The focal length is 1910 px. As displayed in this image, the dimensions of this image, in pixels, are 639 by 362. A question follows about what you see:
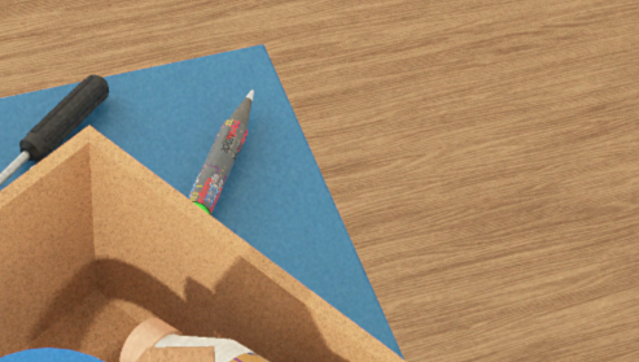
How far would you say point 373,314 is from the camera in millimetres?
999

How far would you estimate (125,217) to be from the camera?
0.924m

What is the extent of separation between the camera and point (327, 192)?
3.445ft

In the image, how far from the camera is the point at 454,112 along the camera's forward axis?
2102mm

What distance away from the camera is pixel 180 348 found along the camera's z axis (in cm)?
78.3
